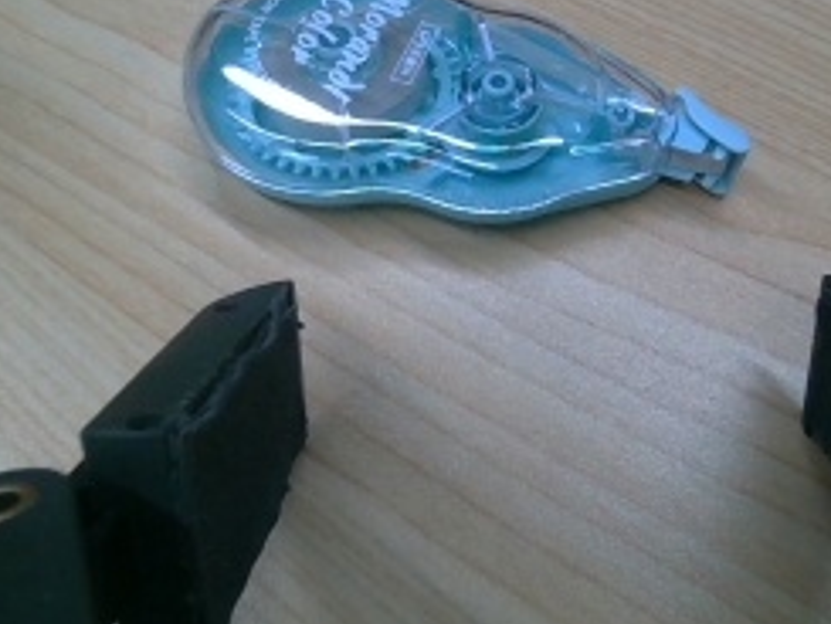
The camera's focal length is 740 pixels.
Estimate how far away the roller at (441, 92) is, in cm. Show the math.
True size ≈ 9.2 cm
Edge pixels: (184, 63), (737, 126)
Size in pixels = √((737 − 184)² + (126 − 63)²) = 557 px
Depth = focal length × true size ÷ size in pixels = 740 × 9.2 ÷ 557 = 12.2 cm
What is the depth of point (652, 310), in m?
0.114
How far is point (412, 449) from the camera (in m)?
0.103
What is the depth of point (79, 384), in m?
0.108
